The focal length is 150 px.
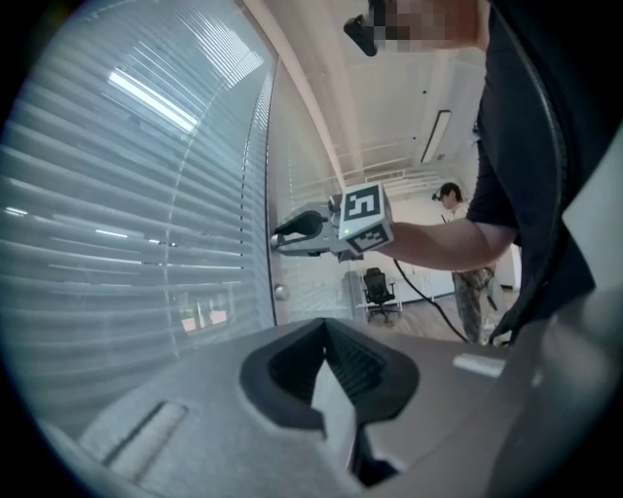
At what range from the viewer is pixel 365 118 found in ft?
5.897

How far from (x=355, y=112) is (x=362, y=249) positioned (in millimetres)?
2555

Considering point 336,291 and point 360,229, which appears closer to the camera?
point 360,229

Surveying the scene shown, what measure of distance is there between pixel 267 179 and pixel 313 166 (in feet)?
2.027

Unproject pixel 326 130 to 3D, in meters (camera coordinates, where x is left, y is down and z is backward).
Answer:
(-0.175, -1.861, -2.009)

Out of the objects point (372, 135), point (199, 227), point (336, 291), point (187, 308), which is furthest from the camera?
point (372, 135)

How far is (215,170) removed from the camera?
20.1cm

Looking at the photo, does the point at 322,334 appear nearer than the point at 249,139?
Yes

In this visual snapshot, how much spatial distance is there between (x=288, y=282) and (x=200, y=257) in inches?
8.06

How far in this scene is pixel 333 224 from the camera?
0.225 metres

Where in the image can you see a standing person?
(454,199)

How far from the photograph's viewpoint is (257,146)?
310 millimetres

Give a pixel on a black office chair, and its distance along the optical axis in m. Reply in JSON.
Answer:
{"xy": [377, 287], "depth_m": 2.671}

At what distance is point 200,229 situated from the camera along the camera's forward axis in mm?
169

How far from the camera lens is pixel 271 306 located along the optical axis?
25.4cm

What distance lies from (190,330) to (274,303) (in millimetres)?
143

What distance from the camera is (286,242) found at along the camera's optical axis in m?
0.250

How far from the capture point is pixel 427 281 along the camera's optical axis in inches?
105.30

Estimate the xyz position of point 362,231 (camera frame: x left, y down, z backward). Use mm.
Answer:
(-57, -18, -175)
